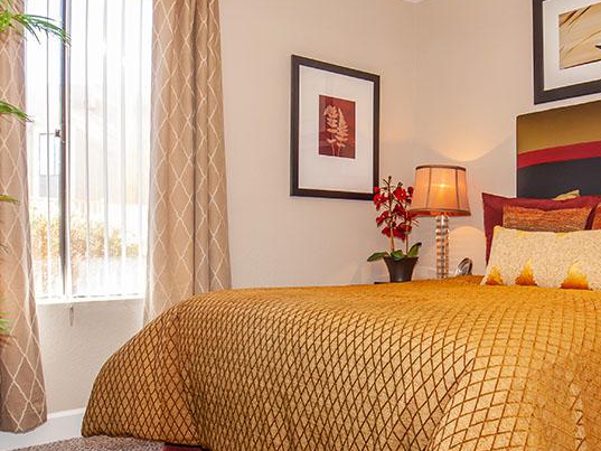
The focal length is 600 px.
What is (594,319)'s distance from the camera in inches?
52.2

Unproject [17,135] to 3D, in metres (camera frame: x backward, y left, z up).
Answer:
(-2.83, 1.18, 0.38)

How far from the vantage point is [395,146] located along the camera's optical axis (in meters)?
4.23

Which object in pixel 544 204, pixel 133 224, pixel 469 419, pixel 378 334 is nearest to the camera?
pixel 469 419

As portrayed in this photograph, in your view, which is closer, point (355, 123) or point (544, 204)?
point (544, 204)

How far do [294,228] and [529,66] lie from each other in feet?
5.81

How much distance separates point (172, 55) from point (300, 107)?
33.7 inches

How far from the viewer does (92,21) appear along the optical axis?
316 cm

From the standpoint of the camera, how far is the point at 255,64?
11.9ft

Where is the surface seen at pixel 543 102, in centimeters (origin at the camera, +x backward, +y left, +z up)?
(-341, -147, 74)

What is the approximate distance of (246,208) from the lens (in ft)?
11.8

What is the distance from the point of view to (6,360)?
2.79 metres

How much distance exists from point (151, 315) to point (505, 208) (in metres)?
1.85

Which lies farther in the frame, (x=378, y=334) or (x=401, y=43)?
(x=401, y=43)

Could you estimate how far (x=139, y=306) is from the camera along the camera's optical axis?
326 cm

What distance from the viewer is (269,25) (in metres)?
3.68

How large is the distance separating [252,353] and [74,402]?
178cm

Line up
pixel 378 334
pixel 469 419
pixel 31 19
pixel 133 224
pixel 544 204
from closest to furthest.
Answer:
pixel 469 419 → pixel 378 334 → pixel 31 19 → pixel 544 204 → pixel 133 224

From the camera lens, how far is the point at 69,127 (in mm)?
3083

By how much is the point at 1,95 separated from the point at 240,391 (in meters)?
1.83

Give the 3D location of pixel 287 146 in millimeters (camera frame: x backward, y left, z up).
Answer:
(-3747, 52, 486)

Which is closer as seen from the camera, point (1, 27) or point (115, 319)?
point (1, 27)

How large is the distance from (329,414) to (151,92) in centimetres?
237
